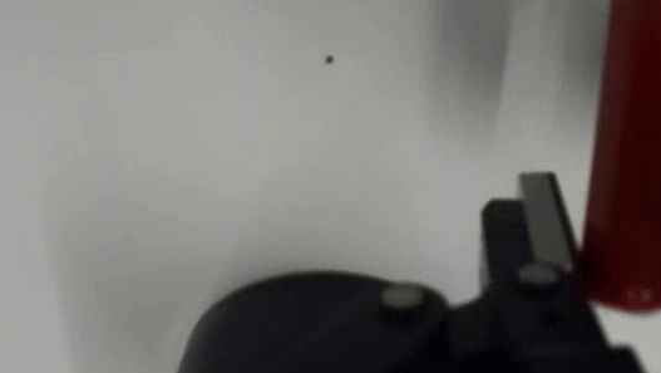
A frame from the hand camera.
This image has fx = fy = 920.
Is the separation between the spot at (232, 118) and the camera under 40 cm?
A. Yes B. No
A. Yes
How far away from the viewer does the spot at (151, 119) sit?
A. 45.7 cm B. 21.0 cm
B. 21.0 cm
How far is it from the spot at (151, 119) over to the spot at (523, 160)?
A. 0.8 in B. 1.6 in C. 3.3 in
C. 3.3 in
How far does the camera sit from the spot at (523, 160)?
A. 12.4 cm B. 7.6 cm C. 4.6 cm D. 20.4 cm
D. 20.4 cm
